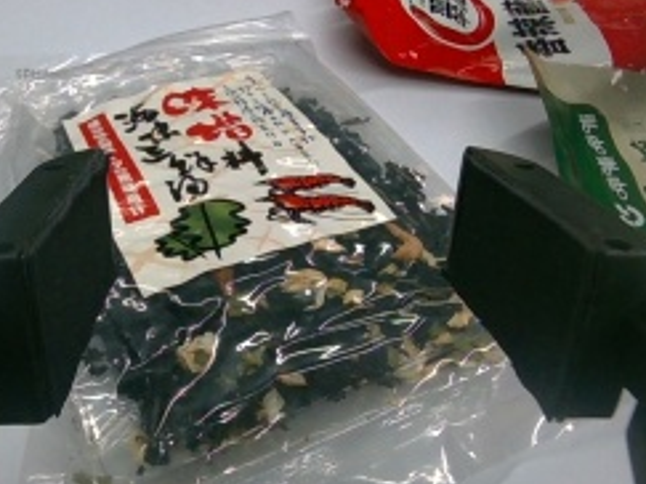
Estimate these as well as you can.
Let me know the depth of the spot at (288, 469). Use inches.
6 in
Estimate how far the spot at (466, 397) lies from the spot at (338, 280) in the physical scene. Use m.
0.05 m
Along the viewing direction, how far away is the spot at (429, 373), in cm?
19 cm
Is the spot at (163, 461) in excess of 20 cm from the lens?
nope
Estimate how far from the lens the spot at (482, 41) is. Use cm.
35 cm
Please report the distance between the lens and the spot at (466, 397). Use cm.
19 cm
